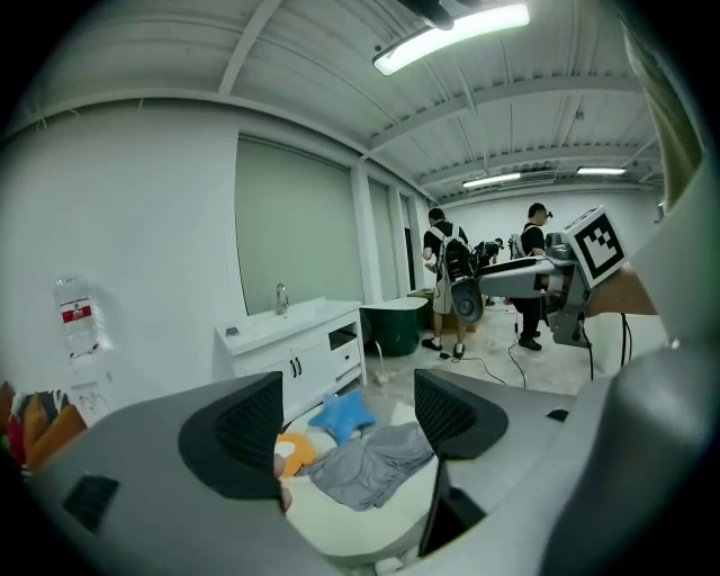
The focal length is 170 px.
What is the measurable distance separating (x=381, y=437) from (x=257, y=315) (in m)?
1.148

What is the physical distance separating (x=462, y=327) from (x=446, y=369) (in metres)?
0.583

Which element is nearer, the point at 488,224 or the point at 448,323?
the point at 448,323

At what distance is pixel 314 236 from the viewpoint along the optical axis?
1.789m

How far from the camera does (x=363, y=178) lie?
7.245 feet

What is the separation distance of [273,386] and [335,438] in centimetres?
100.7

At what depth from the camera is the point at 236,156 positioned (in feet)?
3.647

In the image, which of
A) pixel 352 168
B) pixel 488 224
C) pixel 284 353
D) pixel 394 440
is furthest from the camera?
pixel 488 224

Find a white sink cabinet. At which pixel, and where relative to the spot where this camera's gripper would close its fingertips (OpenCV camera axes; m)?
(295, 350), offset (-0.379, 0.305, 0.844)

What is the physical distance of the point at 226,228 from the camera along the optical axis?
1.047 meters

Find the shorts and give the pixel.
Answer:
(371,462)

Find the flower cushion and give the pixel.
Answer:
(295, 453)

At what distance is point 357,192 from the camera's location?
220.5 cm

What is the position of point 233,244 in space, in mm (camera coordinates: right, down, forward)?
(-931, -345, 1094)

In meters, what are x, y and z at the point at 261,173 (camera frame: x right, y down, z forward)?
(-0.910, -1.110, 1.307)

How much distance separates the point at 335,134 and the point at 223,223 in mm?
1583

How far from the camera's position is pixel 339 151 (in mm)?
1818

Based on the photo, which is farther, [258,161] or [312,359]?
[258,161]

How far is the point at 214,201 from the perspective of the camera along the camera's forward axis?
37.63 inches

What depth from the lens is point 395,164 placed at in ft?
8.351
